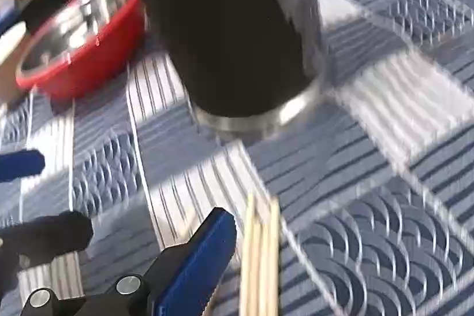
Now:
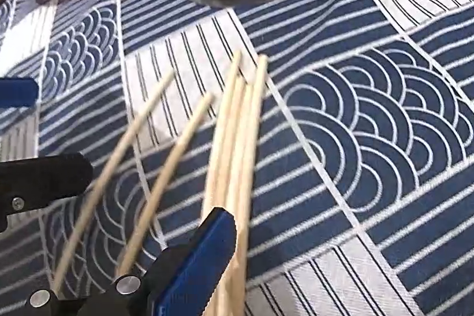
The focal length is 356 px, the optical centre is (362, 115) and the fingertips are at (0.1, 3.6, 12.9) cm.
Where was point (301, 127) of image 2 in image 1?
[314, 267]
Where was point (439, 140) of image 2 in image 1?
[432, 270]
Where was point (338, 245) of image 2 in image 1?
out of view
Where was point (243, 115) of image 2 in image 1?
[264, 256]
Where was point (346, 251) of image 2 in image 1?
out of view
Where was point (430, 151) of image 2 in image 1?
[425, 280]
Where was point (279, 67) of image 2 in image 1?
[290, 210]
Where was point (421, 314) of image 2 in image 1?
out of view
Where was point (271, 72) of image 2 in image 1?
[284, 215]
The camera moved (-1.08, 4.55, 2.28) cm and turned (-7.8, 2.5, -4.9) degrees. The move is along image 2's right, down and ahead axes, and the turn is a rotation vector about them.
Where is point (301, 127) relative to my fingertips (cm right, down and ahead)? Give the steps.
Same point in image 1: (314, 267)
Lens distortion: too large to triangulate
Estimated depth ≈ 15.3 cm
Right of the camera = (x - centre x) · depth / focal length = (301 - 362) · 15.3 / 356 = -2.6 cm
Down from the camera = (y - centre y) · depth / focal length = (127 - 115) · 15.3 / 356 = 0.5 cm
From the fingertips = (right, down, depth) - fingertips = (-2.6, 0.5, 15.3) - (0.1, 3.6, 12.9) = (-2.7, -3.1, 2.4) cm
If I closed now, would that point be between the fingertips? no
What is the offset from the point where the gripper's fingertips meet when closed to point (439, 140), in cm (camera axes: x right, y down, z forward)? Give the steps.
Same point in image 1: (432, 270)
Lens distortion: too large to triangulate
Estimated depth ≈ 15.0 cm
Right of the camera = (x - centre x) · depth / focal length = (439 - 362) · 15.0 / 356 = 3.2 cm
Down from the camera = (y - centre y) · depth / focal length = (140 - 115) · 15.0 / 356 = 1.1 cm
From the fingertips = (right, down, depth) - fingertips = (3.2, 1.1, 15.0) - (0.1, 3.6, 12.9) = (3.1, -2.5, 2.1) cm
If I closed now, would that point be between the fingertips? no
